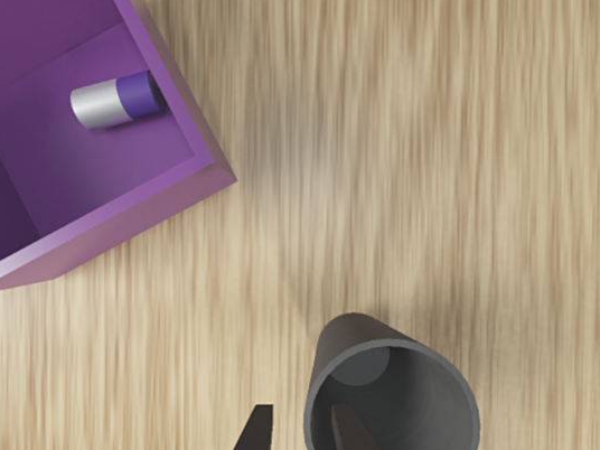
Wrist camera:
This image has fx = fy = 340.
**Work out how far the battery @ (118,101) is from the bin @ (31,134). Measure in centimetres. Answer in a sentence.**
That's roughly 8.0cm.

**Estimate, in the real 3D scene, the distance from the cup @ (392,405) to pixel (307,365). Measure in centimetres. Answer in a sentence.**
They're about 5.9cm apart.

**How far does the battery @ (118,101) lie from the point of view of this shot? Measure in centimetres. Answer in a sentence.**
The depth is 20.5cm.

